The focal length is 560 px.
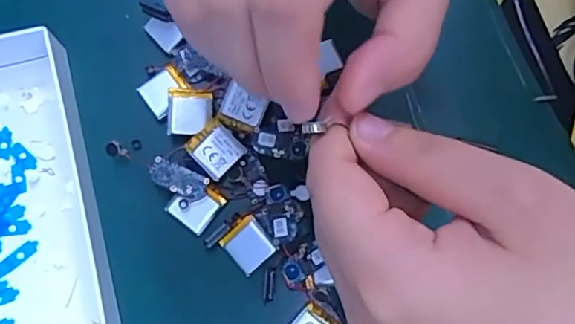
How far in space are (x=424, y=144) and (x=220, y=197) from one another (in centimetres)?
12.8

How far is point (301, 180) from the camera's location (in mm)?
269

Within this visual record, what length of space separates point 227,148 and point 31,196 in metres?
0.098

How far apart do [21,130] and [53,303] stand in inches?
3.43

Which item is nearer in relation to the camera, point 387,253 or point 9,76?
point 387,253

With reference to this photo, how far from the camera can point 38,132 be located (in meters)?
0.277

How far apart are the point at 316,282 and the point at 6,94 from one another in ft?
0.595

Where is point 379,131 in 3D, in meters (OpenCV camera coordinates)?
(0.029, -0.009, 0.173)

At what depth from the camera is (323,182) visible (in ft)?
0.539

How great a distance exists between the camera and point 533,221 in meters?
0.149

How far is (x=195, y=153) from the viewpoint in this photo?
266 millimetres

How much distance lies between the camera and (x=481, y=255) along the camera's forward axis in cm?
14.8

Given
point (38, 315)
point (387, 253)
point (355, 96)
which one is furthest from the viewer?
point (38, 315)

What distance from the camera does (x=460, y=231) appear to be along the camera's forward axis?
6.12 inches

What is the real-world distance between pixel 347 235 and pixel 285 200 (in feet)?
0.355

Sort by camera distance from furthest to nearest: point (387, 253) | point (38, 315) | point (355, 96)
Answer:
point (38, 315), point (355, 96), point (387, 253)

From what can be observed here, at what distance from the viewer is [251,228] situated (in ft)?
0.856

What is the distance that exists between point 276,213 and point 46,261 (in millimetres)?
112

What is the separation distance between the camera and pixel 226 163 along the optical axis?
10.49 inches

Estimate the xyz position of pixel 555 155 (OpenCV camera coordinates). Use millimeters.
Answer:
(132, -3, 274)

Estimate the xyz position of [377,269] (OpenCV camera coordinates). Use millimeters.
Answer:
(23, 28, 146)

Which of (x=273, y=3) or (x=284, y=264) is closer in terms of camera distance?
(x=273, y=3)

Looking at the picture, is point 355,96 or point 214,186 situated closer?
point 355,96
